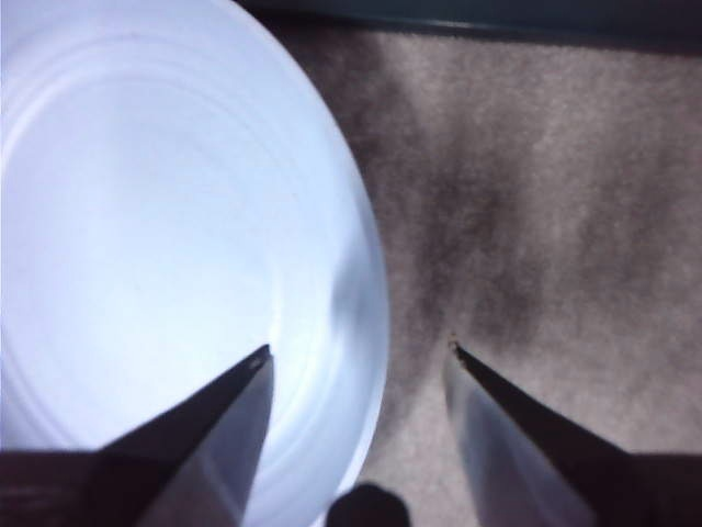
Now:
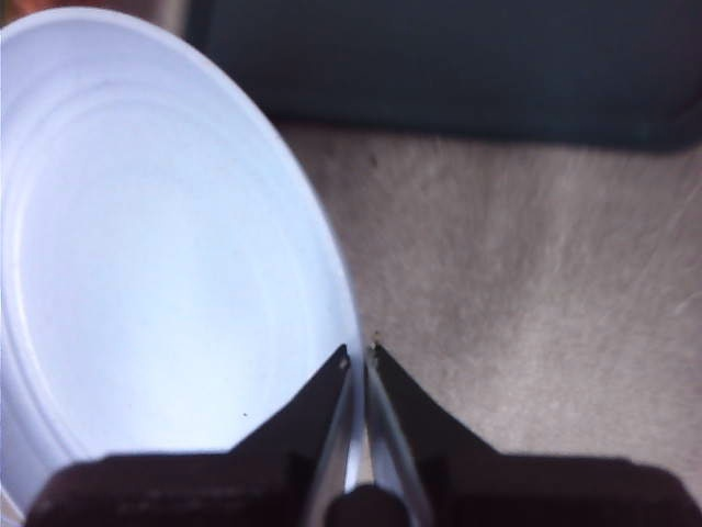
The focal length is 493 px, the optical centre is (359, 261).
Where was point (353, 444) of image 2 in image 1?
moved
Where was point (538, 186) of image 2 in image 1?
[549, 115]
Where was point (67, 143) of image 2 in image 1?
out of view
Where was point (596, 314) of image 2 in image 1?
[632, 336]
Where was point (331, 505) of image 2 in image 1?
on the gripper
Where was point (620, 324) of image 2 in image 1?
[671, 354]
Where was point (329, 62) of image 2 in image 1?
out of view
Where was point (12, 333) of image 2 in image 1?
out of view
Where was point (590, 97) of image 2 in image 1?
out of view
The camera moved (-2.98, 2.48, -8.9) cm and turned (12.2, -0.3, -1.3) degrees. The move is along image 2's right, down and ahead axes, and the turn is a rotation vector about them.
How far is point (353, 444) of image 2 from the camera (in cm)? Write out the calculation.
Same point in image 1: it moved, so can't triangulate
Depth by eye ≈ 12.0 cm
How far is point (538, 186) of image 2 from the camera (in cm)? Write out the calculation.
Same point in image 1: (549, 115)
Lens distortion: small
Without the rotation = (549, 115) rotated by (-12.2, 0.3, 1.3) degrees = (547, 228)
Shift in y = 228 - 186 = 42 px
Pixels from centre = 228 - 261 = -33 px
Depth = (focal length × move down - pixels from centre × move ahead) / shift = (493 × 2.48 - (-33) × (-8.9)) / 42 = (1222.64 - 293.7) / 42 = 928.94 / 42 = 22.1 cm
